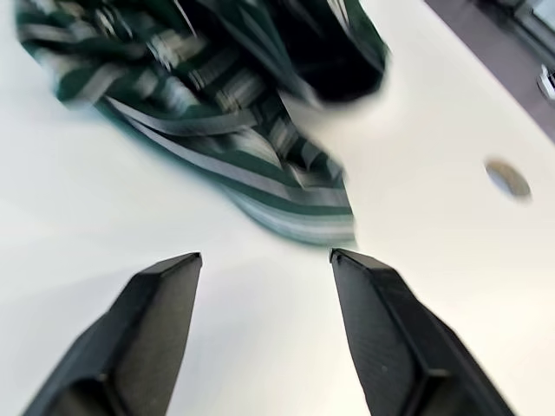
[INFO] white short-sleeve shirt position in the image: White short-sleeve shirt not visible
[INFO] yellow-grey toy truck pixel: Not in frame
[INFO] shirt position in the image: (233, 130)
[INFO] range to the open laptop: Not visible
